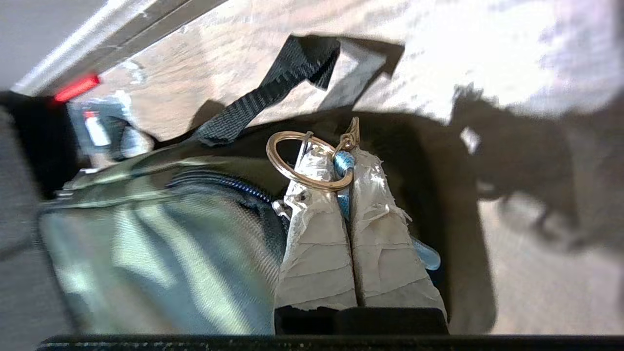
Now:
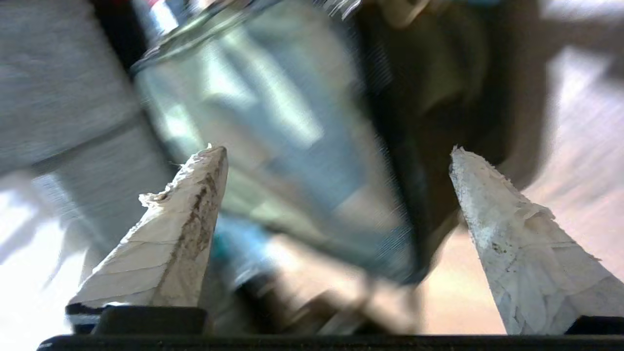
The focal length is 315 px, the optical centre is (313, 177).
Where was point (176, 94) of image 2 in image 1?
[83, 249]
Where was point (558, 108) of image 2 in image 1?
[495, 276]
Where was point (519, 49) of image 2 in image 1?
[451, 216]
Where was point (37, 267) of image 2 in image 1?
out of view
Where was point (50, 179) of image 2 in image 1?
out of view
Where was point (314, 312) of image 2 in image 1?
out of view
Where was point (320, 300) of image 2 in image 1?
out of view
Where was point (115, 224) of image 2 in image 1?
out of view
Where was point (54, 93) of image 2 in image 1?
out of view
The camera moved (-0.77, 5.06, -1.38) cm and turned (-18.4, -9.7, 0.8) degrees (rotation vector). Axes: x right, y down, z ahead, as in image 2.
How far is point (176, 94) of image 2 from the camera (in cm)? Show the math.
Match in image 1: (83, 249)
Lens distortion: small
With the camera's turn undone = (83, 249) rotated by (18.4, 9.7, -0.8) degrees = (160, 147)
Shift in y = 147 − 94 = 53 px
Pixels from centre = 147 − 177 = -30 px
Depth = (focal length × move down − pixels from centre × move ahead) ÷ shift = (315 × 5.06 − (-30) × (-1.38)) ÷ 53 = (1593.9 − 41.4) ÷ 53 = 1552.5 ÷ 53 = 29.3 cm
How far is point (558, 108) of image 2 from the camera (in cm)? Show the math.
Match in image 1: (495, 276)
Lens distortion: small
With the camera's turn undone = (495, 276) rotated by (18.4, 9.7, -0.8) degrees = (564, 174)
Shift in y = 174 − 108 = 66 px
Pixels from centre = 174 − 177 = -3 px
Depth = (focal length × move down − pixels from centre × move ahead) ÷ shift = (315 × 5.06 − (-3) × (-1.38)) ÷ 66 = (1593.9 − 4.14) ÷ 66 = 1589.76 ÷ 66 = 24.1 cm
